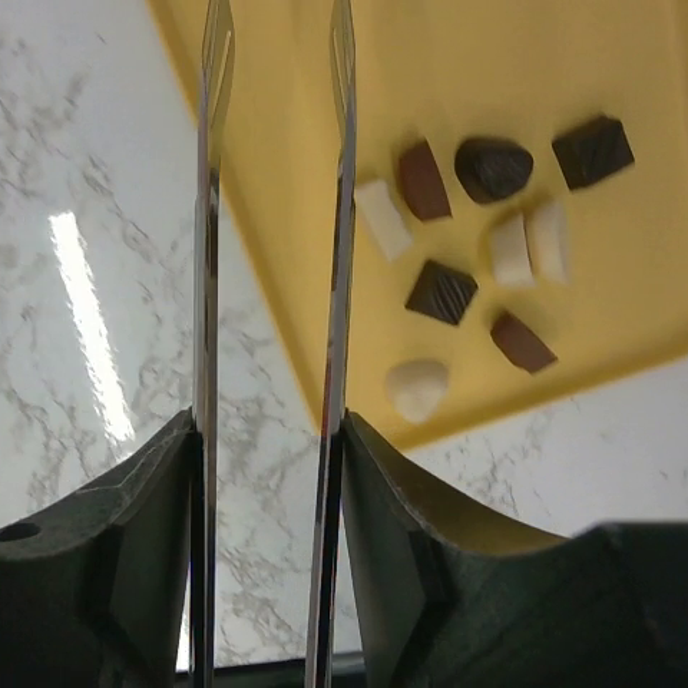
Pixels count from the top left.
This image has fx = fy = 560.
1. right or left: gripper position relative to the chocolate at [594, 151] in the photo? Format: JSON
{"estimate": "left"}
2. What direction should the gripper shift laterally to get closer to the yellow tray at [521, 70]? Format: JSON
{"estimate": "right"}
